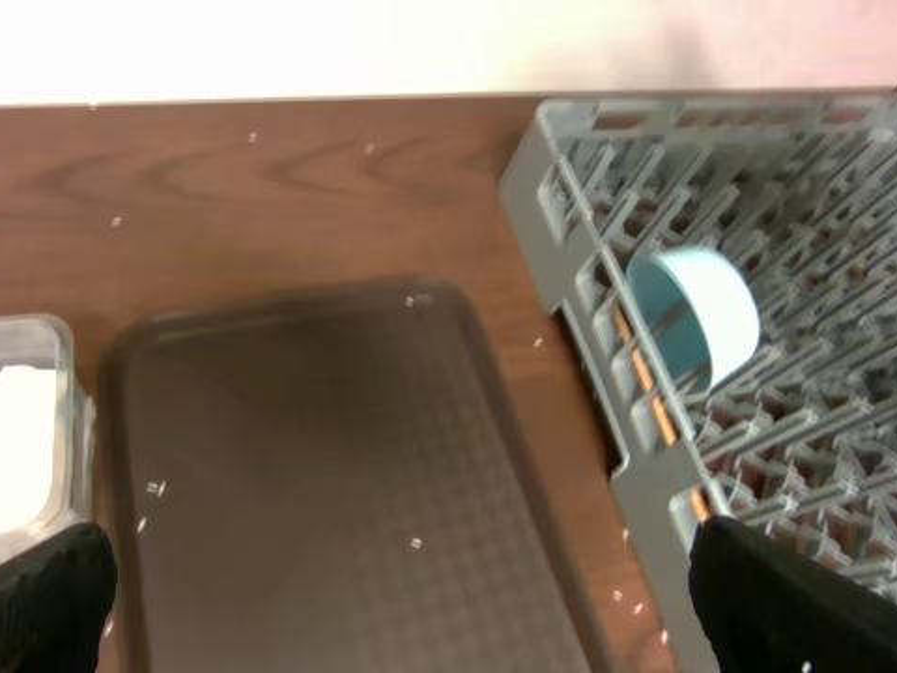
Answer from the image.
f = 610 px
The distance from the gripper fingertips to the light-blue cup at (690, 290) is what?
A) 64.5 cm
B) 22.9 cm
C) 13.7 cm
D) 38.5 cm
D)
